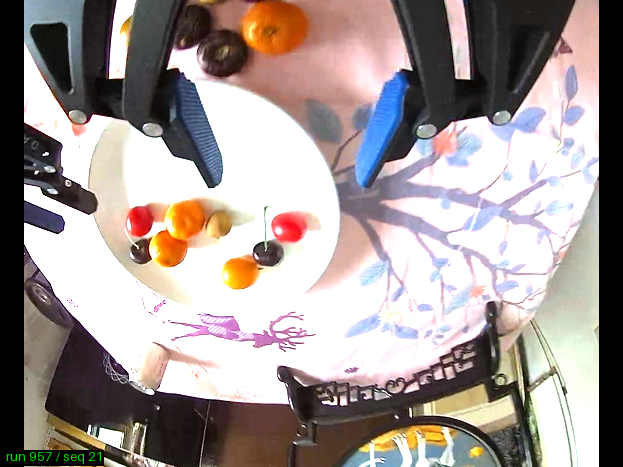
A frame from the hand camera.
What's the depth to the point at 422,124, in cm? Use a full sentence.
Judging by eye, the point at 422,124 is 7.6cm from the camera.
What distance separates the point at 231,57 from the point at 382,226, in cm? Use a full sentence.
Between the point at 231,57 and the point at 382,226, the distance is 20.8cm.
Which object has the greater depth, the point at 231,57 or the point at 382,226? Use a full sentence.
Comparing the point at 382,226 and the point at 231,57, the more distant object is the point at 382,226.
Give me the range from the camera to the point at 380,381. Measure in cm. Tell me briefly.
The point at 380,381 is at a depth of 47.3cm.
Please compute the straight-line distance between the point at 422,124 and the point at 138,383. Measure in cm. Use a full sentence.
Measured point to point, the point at 422,124 and the point at 138,383 are 52.6cm apart.
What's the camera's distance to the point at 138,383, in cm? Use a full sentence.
The photo places the point at 138,383 at a depth of 35.4cm.
